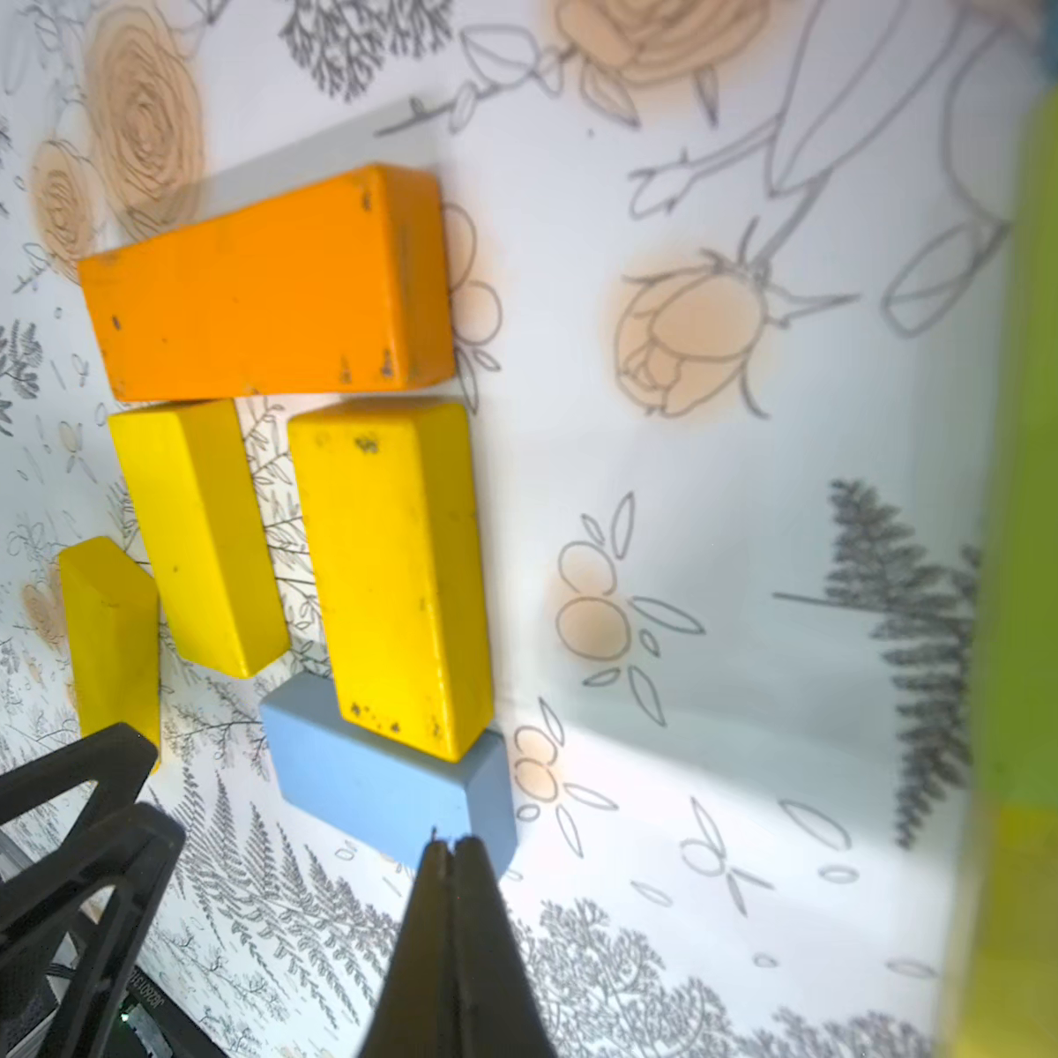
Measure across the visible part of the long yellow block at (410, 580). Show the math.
Actual size ≈ 3.1 cm
Endpoints: (318, 590), (481, 574)
Apparent size = √((481 - 318)² + (590 - 574)²) = 164 px
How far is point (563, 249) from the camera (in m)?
0.081
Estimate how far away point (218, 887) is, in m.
0.239
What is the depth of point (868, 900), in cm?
8.6
